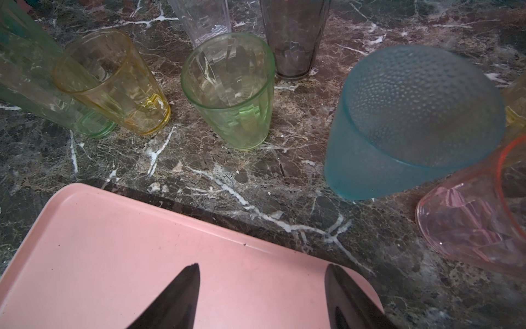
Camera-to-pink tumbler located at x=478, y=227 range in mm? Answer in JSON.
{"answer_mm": 117}
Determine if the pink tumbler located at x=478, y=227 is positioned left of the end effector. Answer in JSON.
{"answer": false}
